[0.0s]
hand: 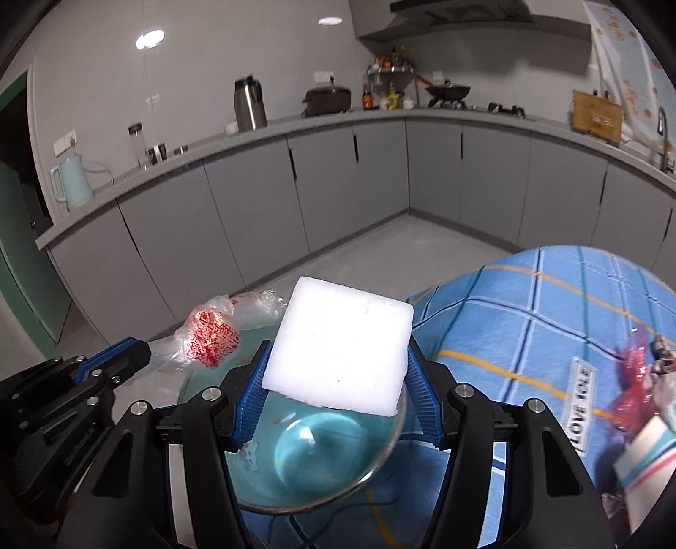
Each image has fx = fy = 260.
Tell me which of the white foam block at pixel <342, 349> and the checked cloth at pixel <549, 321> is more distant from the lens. The checked cloth
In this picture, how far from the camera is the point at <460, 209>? ~1450 mm
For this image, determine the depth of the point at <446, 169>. ~1379 mm
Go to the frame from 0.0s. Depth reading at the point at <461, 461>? ~46 mm
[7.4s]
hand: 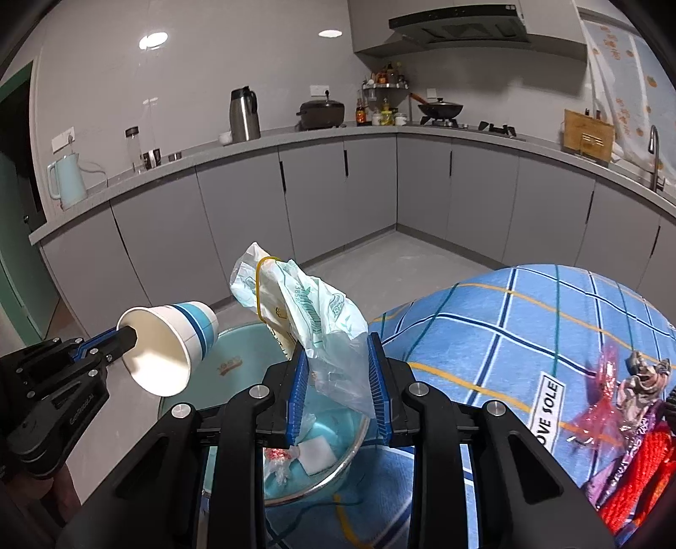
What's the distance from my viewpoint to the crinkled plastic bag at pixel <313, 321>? ~137 mm
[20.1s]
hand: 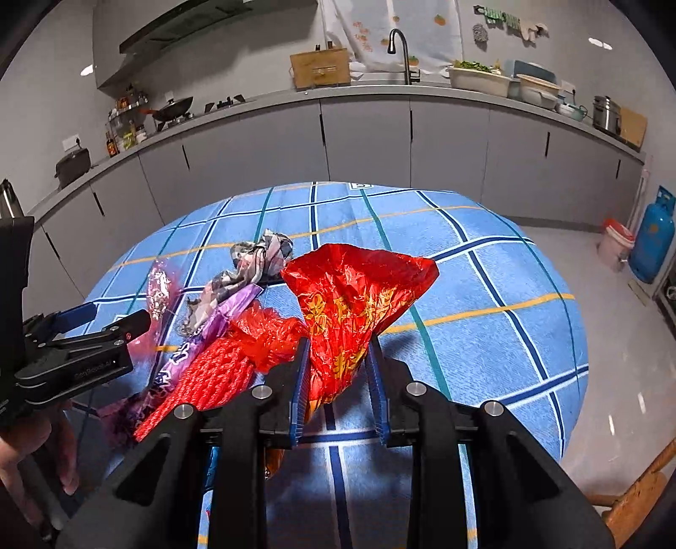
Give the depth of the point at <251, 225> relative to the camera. ~354 mm
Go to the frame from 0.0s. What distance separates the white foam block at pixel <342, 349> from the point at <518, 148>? ~1411 mm
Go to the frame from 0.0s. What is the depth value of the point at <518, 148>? ~945 mm
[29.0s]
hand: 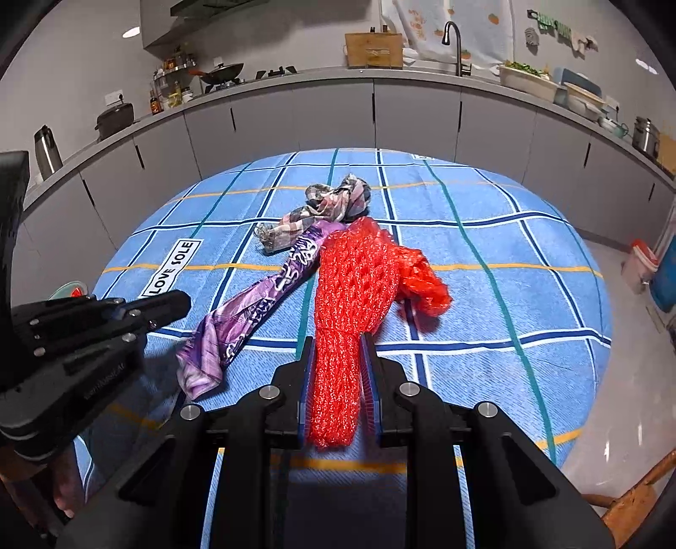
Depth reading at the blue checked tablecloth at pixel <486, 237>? ~241 mm
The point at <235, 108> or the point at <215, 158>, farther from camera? The point at <215, 158>
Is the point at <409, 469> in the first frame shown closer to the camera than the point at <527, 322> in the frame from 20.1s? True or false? True
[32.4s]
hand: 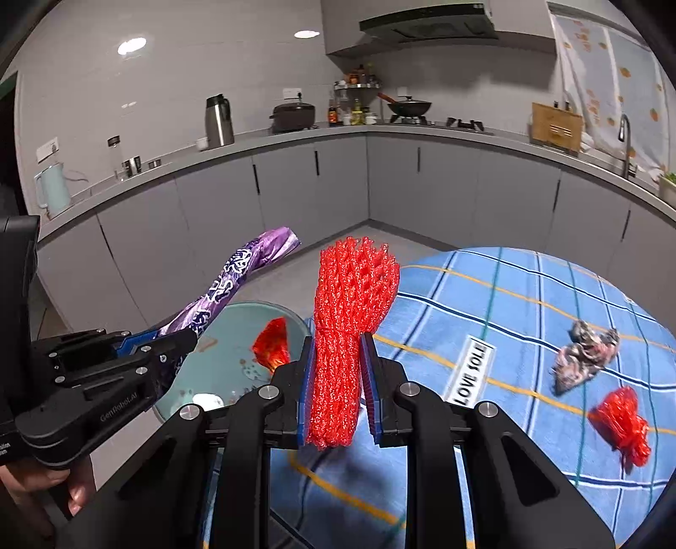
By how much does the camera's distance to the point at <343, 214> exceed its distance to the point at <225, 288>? ~1543 mm
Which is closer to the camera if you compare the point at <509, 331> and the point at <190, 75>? The point at <509, 331>
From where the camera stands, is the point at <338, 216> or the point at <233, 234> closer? The point at <233, 234>
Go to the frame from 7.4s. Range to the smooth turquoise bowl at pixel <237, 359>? ~319 mm
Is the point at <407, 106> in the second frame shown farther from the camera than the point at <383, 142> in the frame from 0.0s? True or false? True
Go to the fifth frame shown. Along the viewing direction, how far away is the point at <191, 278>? ~1162 mm
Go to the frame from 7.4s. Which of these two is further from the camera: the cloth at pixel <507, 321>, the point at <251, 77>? The point at <251, 77>
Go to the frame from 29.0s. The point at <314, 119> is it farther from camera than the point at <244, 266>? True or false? True
